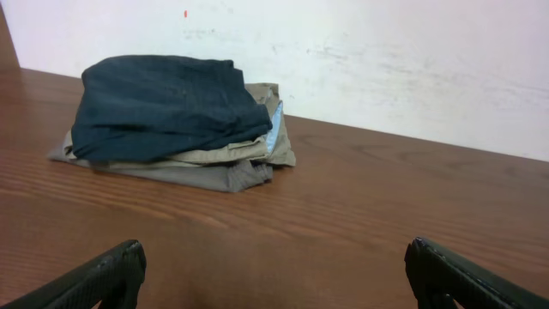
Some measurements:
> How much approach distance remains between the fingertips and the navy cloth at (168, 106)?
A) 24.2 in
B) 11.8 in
B)
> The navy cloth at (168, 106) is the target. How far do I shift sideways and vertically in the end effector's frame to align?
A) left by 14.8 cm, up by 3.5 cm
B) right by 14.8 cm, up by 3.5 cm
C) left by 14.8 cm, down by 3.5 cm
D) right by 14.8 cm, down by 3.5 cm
C)
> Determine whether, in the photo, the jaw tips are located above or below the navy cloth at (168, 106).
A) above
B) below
B)
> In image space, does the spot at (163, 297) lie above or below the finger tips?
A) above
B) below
B)
